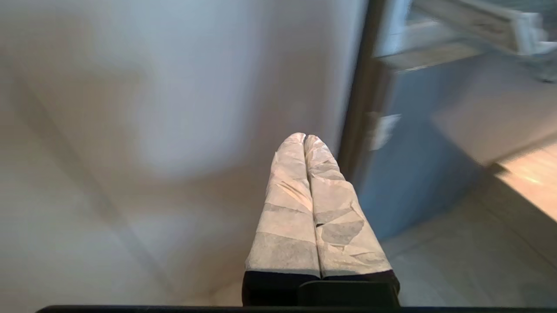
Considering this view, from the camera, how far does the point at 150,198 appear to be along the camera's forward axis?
57.9cm

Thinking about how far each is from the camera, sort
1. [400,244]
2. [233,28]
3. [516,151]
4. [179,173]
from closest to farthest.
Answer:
[233,28]
[179,173]
[400,244]
[516,151]

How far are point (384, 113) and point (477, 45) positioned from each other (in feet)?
0.804

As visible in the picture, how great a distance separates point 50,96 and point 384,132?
58.7 cm

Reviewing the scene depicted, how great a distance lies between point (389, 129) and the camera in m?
0.621

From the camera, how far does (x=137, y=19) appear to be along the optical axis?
359 millimetres

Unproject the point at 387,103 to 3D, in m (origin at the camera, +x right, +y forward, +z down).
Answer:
(0.217, 0.563, -0.111)

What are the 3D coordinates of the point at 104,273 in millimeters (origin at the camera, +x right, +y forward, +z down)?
(-419, 686, 276)

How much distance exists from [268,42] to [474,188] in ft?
4.421

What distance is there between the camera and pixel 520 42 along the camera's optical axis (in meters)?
0.396

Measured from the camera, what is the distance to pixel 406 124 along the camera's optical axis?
24.98 inches

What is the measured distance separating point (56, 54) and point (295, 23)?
328 millimetres

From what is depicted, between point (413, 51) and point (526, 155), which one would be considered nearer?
point (413, 51)

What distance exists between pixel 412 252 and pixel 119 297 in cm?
102.8

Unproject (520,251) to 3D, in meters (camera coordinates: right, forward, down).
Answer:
(0.967, 1.127, 0.370)

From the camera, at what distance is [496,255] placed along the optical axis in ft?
3.657

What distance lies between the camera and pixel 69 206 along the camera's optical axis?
0.508 m

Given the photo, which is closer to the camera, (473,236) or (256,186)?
(256,186)

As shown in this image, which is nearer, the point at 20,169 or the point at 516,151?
the point at 20,169

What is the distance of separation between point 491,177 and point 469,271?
0.576 m

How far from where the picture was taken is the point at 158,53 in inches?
15.58

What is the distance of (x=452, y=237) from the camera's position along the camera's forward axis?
1.172 metres

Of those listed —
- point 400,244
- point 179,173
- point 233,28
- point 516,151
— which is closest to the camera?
point 233,28
